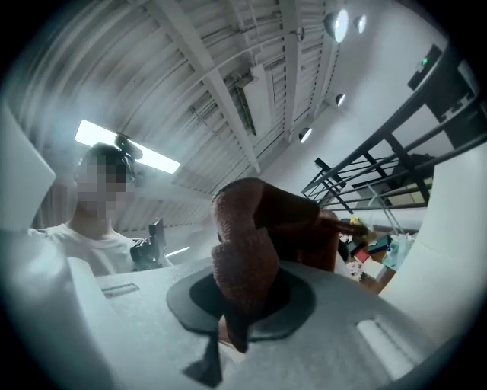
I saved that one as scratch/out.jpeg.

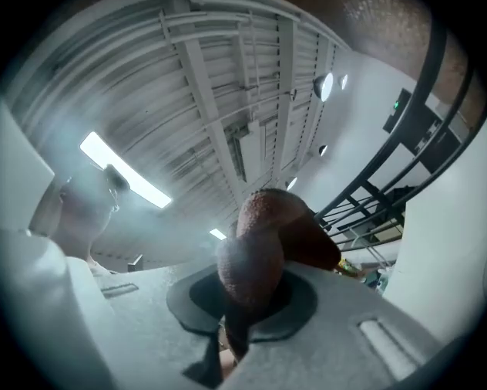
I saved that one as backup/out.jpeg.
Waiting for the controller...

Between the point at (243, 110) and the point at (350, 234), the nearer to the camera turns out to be the point at (243, 110).
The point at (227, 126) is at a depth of 1.93m.
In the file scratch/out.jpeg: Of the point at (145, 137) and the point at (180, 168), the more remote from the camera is the point at (180, 168).
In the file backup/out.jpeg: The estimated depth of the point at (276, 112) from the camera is 2.47m.
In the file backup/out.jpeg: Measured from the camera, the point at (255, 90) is 1.66m away.
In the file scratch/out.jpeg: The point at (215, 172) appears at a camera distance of 3.14m.
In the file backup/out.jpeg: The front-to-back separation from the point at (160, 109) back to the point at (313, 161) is 4.81m.
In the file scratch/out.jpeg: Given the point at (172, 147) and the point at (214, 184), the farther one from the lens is the point at (214, 184).
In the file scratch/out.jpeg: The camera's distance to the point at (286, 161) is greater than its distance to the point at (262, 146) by 0.66m.
